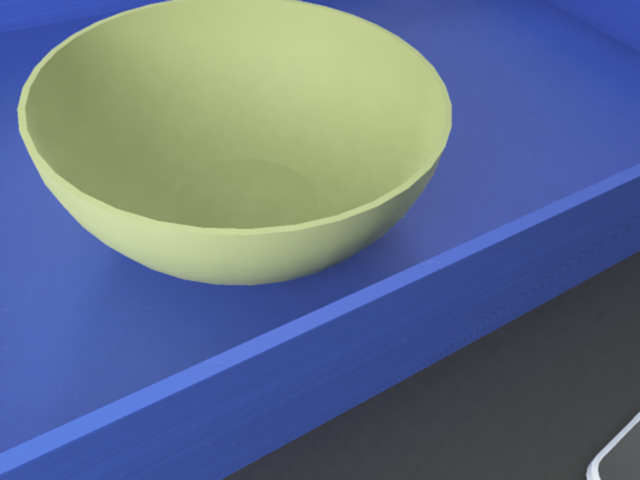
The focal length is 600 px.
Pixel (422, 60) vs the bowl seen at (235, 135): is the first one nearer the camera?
yep

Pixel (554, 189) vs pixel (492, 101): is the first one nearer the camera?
yep

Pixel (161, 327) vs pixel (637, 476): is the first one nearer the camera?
nope

